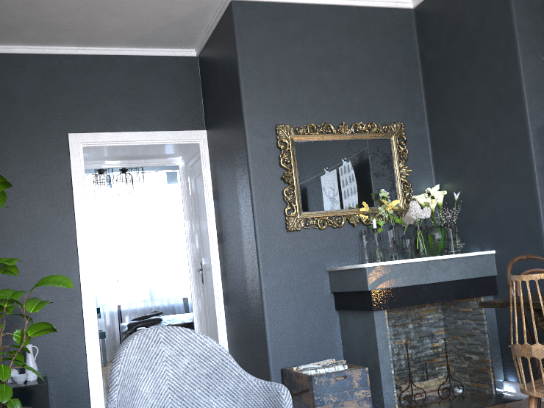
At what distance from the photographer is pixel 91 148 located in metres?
5.70

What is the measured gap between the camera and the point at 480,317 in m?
4.43

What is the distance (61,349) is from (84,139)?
1.68 metres

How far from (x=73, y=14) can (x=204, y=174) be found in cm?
163

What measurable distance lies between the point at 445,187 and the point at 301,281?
1344 millimetres

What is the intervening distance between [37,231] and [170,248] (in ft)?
16.0

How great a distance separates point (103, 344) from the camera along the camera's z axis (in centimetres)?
895

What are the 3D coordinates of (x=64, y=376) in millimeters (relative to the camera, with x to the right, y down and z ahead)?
(-1617, 1346, 5069)

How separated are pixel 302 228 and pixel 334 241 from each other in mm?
260

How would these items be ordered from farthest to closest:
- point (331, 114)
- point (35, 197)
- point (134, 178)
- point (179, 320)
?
point (134, 178) > point (179, 320) > point (35, 197) > point (331, 114)

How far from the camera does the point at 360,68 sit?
4.99 m

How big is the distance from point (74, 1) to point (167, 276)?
591 centimetres

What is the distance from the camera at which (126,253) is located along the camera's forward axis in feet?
32.1

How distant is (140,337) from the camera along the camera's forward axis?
89.5 inches

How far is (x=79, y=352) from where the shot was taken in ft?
16.8

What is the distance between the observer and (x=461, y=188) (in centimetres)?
474

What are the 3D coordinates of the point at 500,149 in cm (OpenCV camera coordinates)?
(152, -36, 430)

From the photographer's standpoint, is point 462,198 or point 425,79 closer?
point 462,198

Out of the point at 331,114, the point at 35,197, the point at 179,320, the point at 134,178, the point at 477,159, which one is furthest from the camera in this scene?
the point at 134,178

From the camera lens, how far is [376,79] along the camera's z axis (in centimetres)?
502

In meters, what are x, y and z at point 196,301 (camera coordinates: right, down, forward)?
(-0.74, 0.95, 6.39)

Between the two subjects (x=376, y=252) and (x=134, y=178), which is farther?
(x=134, y=178)

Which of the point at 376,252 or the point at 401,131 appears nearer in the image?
the point at 376,252
